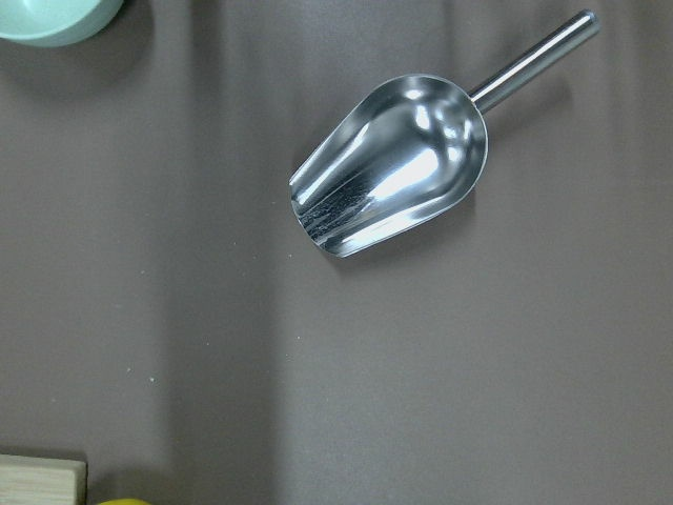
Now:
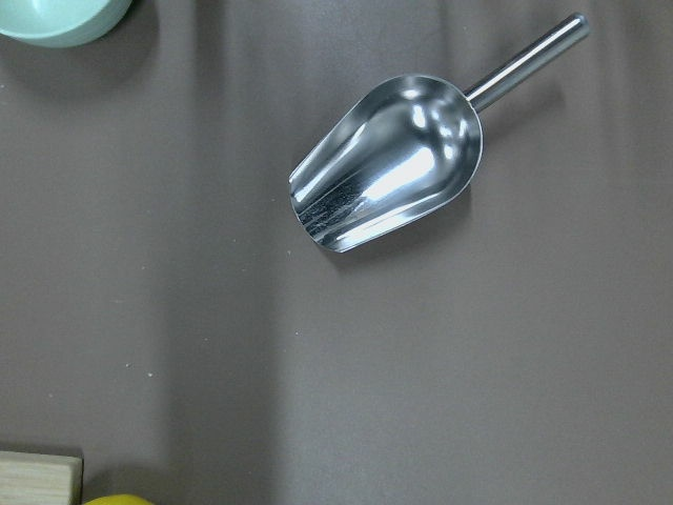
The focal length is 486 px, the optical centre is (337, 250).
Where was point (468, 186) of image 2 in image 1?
[473, 188]
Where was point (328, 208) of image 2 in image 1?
[330, 211]
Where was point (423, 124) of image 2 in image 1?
[426, 125]
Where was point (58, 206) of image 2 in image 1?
[55, 210]
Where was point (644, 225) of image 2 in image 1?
[651, 227]
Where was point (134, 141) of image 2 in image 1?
[130, 142]
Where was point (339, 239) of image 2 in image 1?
[342, 242]
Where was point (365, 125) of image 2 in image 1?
[367, 126]
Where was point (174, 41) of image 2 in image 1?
[169, 38]
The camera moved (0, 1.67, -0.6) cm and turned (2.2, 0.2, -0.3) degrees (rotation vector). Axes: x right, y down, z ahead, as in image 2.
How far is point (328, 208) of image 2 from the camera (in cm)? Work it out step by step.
Match in image 1: (330, 211)
Lens distortion: small
With the camera's turn undone = (330, 211) rotated by (-2.2, -0.2, 0.3) degrees = (328, 230)
Shift in y = 230 − 208 = 22 px
Pixels from centre = 230 − 250 = -20 px
Depth = (focal length × move down − pixels from centre × move ahead) ÷ shift = (486 × 1.67 − (-20) × (-0.6)) ÷ 22 = (811.62 − 12) ÷ 22 = 799.62 ÷ 22 = 36.3 cm
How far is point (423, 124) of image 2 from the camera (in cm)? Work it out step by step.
Match in image 1: (426, 125)
Lens distortion: small
With the camera's turn undone = (426, 125) rotated by (-2.2, -0.2, 0.3) degrees = (424, 145)
Shift in y = 145 − 124 = 21 px
Pixels from centre = 145 − 250 = -105 px
Depth = (focal length × move down − pixels from centre × move ahead) ÷ shift = (486 × 1.67 − (-105) × (-0.6)) ÷ 21 = (811.62 − 63) ÷ 21 = 748.62 ÷ 21 = 35.6 cm
